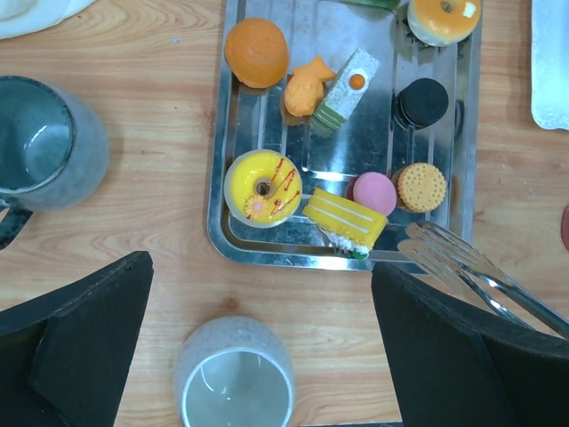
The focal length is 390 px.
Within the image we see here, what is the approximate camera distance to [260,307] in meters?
0.356

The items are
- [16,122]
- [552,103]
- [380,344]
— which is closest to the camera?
[16,122]

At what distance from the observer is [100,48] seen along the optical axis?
1.114ft

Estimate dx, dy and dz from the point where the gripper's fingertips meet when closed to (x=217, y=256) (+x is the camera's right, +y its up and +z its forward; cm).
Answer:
(-5.3, -2.0, 20.2)

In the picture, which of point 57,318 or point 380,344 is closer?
point 57,318

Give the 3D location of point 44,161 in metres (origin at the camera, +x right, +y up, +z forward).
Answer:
(-0.208, 0.045, 0.318)

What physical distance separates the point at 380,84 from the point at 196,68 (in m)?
0.181

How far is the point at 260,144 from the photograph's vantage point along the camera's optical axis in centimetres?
36.3

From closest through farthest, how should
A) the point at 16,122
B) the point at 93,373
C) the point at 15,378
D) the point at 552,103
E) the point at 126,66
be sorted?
the point at 15,378, the point at 93,373, the point at 16,122, the point at 126,66, the point at 552,103

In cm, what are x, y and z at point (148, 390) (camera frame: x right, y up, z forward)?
(-12.2, -15.8, 33.3)

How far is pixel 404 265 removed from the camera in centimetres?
37.6

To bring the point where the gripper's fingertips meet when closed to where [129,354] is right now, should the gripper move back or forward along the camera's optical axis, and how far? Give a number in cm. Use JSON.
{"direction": "back", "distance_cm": 2.5}

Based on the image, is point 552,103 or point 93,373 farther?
point 552,103

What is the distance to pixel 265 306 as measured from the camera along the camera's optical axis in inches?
14.05

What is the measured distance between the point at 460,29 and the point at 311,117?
16.3 cm

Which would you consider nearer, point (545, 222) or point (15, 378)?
point (15, 378)

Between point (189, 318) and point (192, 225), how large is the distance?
8.4cm

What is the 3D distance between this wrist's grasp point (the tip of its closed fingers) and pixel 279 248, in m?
0.213

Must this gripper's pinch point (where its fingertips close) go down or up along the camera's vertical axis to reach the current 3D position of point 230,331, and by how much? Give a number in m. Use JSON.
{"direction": "down", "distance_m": 0.068}

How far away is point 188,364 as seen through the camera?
268 millimetres

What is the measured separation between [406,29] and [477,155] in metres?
0.148

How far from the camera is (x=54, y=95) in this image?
249mm

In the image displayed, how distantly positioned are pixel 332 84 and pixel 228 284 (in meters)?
0.206

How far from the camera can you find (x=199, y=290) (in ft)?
1.135

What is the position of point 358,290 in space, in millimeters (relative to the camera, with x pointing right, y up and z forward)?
(71, -74, 375)

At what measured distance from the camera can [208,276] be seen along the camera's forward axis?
0.348 m

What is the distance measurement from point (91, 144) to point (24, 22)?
0.494 feet
